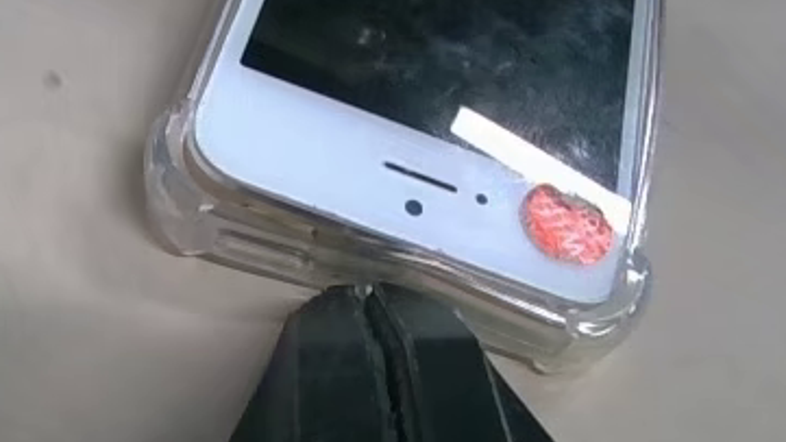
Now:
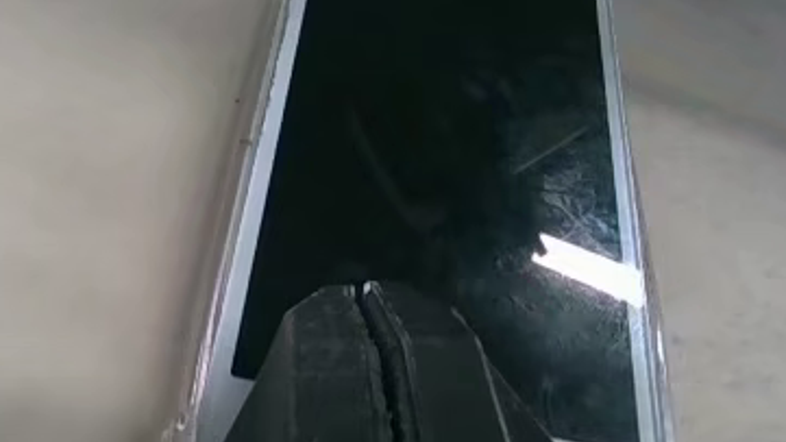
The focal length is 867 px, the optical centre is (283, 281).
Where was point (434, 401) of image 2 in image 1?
on the gripper
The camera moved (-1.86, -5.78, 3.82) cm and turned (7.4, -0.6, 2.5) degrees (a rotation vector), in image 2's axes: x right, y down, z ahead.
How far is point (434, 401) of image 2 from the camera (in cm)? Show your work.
In image 1: it moves with the camera, so can't triangulate
Depth by eye ≈ 6.9 cm
